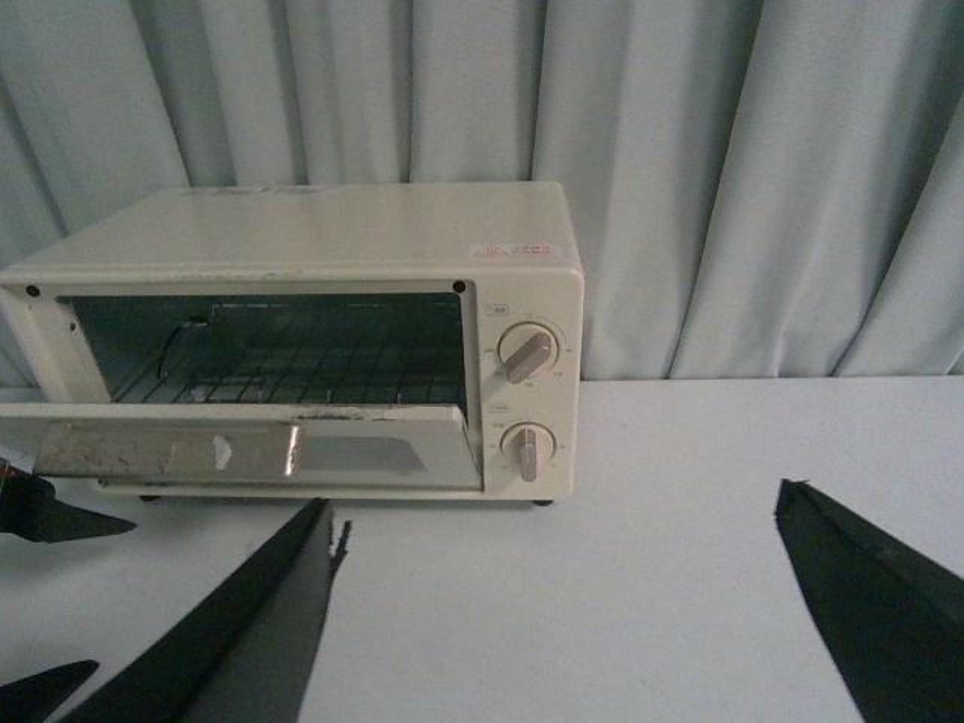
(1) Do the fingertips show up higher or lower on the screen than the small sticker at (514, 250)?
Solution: lower
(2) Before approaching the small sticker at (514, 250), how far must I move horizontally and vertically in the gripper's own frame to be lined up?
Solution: right: 0.9 cm, down: 4.5 cm
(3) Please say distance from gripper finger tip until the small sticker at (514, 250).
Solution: ~26.3 cm
